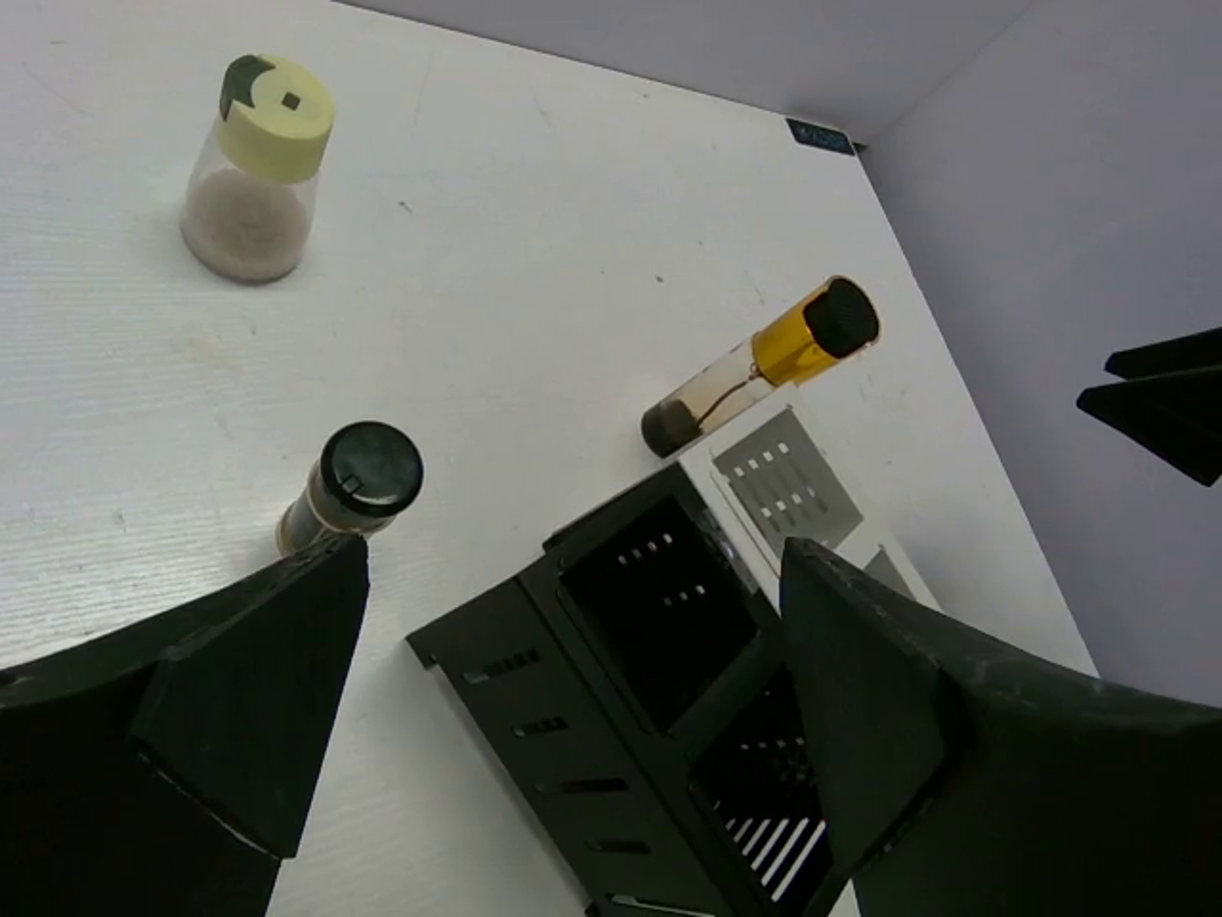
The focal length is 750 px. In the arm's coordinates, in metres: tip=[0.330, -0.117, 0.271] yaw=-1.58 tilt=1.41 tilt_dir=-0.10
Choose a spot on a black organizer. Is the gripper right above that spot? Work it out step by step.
Black organizer: at (655, 736)
Going straight down, the gripper lands at: (290, 730)
Gap right in the image ≈ 0.111 m
Gap up in the image ≈ -0.009 m
Image right, in the arm's axes = (cos(yaw), sin(yaw)) = (cos(-1.58), sin(-1.58)) = (-0.009, -1.000)
Image up, in the arm's axes = (-sin(yaw), cos(yaw)) = (1.000, -0.009)
Move = gap right × image right + gap up × image up = 0.111 × (-0.009, -1.000) + (-0.009) × (1.000, -0.009) = (-0.010, -0.111) m
Target = tip + move = (0.330, -0.117) + (-0.010, -0.111) = (0.320, -0.228) m
Length of the move = √((-0.010)² + (-0.111)²) = 0.111 m
Lined up (within 0.02 m)? 0.111 ≥ 0.02, so no
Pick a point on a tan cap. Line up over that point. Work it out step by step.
Tan cap: at (277, 113)
Going straight down, the gripper lands at: (290, 730)
Gap right in the image ≈ -0.079 m
Gap up in the image ≈ 0.239 m
Image right, in the arm's axes = (cos(yaw), sin(yaw)) = (cos(-1.58), sin(-1.58)) = (-0.009, -1.000)
Image up, in the arm's axes = (-sin(yaw), cos(yaw)) = (1.000, -0.009)
Move = gap right × image right + gap up × image up = -0.079 × (-0.009, -1.000) + 0.239 × (1.000, -0.009) = (0.240, 0.077) m
Target = tip + move = (0.330, -0.117) + (0.240, 0.077) = (0.570, -0.040) m
Length of the move = √(0.240² + 0.077²) = 0.252 m
Lined up already (within 0.02 m)? 0.252 ≥ 0.02, so no
